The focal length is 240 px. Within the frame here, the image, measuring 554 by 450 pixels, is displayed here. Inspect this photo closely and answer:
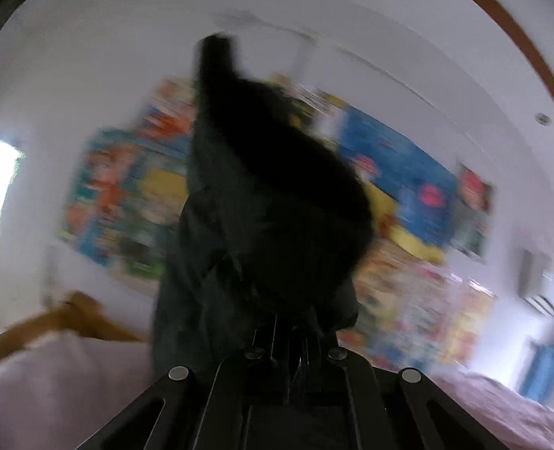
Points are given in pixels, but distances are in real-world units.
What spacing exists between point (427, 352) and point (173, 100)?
118.3 centimetres

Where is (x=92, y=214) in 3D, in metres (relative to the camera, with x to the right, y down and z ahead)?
(-0.513, -0.041, 0.535)

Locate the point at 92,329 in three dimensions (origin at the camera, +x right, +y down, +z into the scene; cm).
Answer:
(-49.6, 26.2, 46.4)

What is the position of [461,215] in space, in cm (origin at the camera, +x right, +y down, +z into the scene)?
(69.5, -5.1, 72.9)

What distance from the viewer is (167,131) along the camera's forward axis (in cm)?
57.5

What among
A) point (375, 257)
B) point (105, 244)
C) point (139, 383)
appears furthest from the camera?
point (375, 257)

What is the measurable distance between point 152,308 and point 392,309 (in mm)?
695

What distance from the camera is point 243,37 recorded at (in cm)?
66.0

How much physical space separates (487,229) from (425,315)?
0.504m

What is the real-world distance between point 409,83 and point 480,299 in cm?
95.5

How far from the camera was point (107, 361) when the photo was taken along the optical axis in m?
0.310

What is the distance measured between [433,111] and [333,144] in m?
0.523

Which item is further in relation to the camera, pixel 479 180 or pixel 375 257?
pixel 479 180

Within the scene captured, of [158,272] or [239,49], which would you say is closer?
[158,272]

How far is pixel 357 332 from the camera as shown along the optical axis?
0.638 m

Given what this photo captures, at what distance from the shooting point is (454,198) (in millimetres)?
728

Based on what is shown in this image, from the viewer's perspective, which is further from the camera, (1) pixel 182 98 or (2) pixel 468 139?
(2) pixel 468 139

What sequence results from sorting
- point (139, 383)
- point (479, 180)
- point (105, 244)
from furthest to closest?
point (479, 180)
point (105, 244)
point (139, 383)

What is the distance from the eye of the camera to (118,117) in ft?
1.816

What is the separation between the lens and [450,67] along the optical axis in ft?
2.620

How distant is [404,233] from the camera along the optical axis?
26.53 inches

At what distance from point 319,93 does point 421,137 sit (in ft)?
1.324

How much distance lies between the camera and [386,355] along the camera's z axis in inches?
25.74
